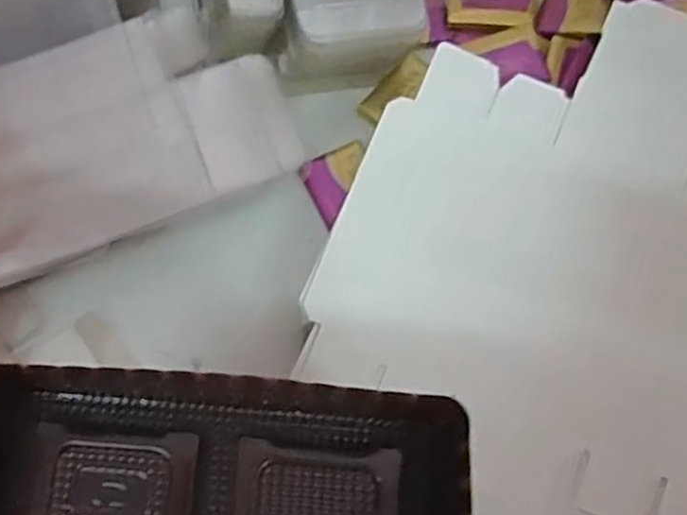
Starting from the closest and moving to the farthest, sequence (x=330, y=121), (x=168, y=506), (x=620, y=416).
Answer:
(x=168, y=506) < (x=620, y=416) < (x=330, y=121)

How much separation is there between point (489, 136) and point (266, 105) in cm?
9.6

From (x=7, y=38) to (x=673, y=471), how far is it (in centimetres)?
32.1

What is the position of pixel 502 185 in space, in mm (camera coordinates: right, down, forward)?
(65, -29, 323)

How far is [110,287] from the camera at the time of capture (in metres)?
0.332

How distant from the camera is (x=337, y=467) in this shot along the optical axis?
0.582 feet

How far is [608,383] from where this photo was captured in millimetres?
301

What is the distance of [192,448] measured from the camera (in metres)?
0.175

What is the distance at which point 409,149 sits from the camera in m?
0.320

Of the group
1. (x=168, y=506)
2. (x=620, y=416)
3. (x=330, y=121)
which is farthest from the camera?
(x=330, y=121)

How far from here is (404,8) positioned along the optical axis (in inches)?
13.31

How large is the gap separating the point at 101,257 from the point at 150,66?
3.41 inches

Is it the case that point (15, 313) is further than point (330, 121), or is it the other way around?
point (330, 121)

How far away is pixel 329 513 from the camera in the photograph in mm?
174

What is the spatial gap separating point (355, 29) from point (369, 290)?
0.113 meters

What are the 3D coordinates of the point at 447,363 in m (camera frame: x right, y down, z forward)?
(0.041, 0.043, 0.303)

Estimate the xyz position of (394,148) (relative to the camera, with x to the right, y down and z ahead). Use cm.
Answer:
(2.0, -4.4, 31.9)

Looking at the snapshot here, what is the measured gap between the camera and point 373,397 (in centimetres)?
16.6

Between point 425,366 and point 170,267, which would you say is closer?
point 425,366

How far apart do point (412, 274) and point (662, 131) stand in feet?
0.390

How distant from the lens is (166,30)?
334mm

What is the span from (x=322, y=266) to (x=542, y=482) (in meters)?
0.121
